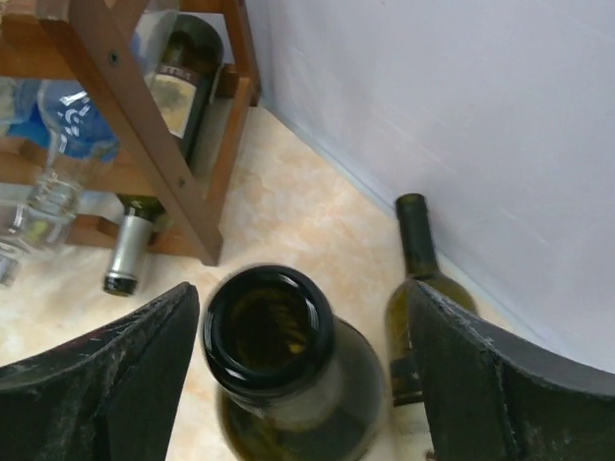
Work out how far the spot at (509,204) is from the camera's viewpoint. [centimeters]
around 31 centimeters

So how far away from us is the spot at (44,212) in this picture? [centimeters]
around 28 centimeters

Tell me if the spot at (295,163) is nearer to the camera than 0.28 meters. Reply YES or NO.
NO

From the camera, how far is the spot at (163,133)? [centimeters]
around 27 centimeters

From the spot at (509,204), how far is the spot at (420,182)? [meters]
around 0.09 meters

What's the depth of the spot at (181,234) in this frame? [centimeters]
around 38 centimeters

